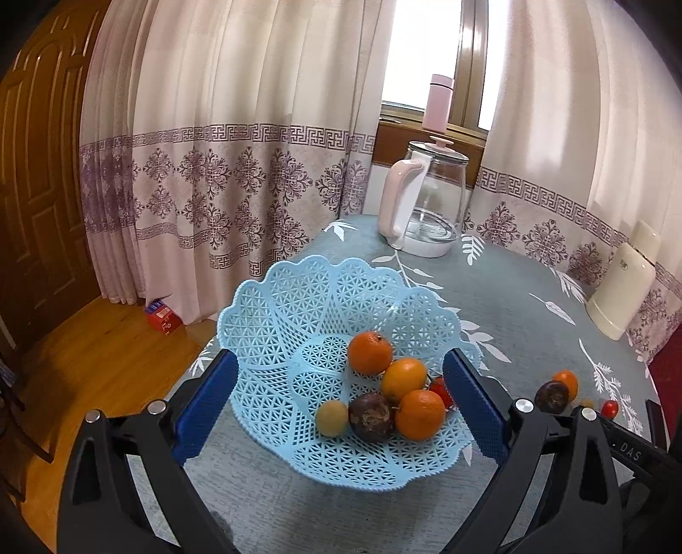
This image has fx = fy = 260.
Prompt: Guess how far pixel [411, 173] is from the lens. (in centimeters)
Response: Approximately 36.2 centimeters.

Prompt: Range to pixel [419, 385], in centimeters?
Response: 19.3 centimeters, roughly.

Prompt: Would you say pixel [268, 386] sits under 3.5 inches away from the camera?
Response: No.

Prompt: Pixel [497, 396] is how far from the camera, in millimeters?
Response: I'd say 72 millimeters.

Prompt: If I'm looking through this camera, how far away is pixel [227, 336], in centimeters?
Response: About 17.2 centimeters from the camera.

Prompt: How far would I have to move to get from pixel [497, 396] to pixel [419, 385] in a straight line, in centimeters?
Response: I'd say 13.0 centimeters.

